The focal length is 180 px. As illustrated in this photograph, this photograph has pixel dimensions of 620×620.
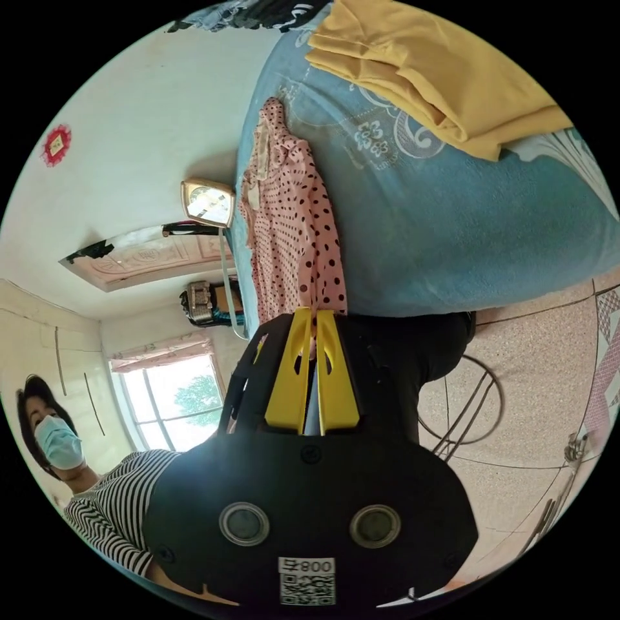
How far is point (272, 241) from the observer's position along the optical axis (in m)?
0.472

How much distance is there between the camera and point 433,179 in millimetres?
102

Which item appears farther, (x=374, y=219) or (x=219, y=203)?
(x=219, y=203)

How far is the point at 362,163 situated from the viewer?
0.521 ft

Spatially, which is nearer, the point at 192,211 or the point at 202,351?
the point at 192,211

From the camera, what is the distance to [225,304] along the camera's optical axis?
8.560ft

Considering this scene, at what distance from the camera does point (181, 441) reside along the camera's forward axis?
271.4 centimetres

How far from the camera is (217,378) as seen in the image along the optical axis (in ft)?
10.080

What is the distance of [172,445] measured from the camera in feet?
8.519

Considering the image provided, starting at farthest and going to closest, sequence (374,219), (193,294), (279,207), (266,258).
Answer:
(193,294)
(266,258)
(279,207)
(374,219)

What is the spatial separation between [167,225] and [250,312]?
3.799ft

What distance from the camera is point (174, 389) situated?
9.348ft

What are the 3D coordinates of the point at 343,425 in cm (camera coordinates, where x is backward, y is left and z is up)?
(-5.9, -1.1, -4.1)

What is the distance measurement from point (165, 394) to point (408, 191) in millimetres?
4412

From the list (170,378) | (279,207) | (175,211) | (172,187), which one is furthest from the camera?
(170,378)

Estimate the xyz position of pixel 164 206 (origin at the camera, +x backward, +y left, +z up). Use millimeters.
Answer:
(-931, 1108, 804)

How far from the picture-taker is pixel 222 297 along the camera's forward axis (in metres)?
2.607

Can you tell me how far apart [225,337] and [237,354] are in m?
0.399

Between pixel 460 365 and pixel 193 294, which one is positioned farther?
pixel 193 294

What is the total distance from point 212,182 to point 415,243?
126.2cm

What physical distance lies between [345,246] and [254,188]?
55.9 centimetres

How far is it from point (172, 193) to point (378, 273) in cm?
146.3

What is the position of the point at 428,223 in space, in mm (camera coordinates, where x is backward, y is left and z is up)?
(-122, -96, 76)
